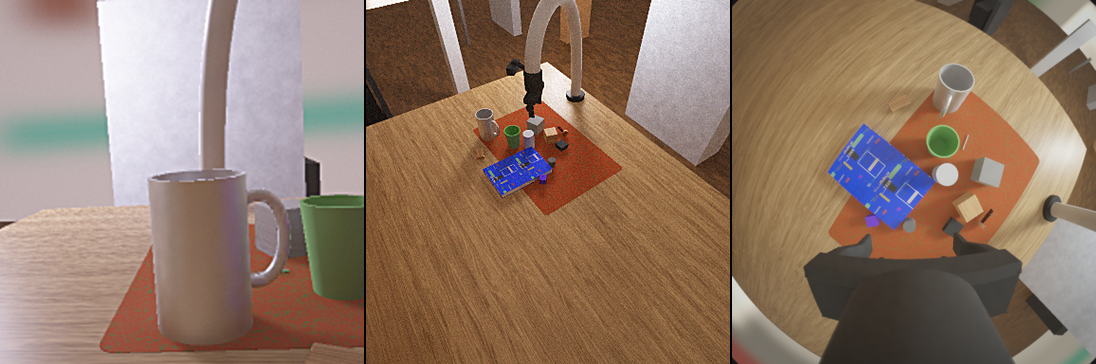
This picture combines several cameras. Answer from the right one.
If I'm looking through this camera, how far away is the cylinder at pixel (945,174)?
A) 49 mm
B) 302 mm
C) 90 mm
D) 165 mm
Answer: B)
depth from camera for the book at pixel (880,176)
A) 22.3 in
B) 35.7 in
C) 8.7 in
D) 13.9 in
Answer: D)
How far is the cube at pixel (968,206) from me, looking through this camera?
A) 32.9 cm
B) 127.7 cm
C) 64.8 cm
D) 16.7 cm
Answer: A)
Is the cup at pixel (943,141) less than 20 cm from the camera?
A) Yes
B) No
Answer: B)
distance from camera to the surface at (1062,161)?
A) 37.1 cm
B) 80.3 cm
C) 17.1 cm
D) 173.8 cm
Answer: A)
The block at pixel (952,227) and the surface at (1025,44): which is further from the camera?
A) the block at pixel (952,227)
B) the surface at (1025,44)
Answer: B)
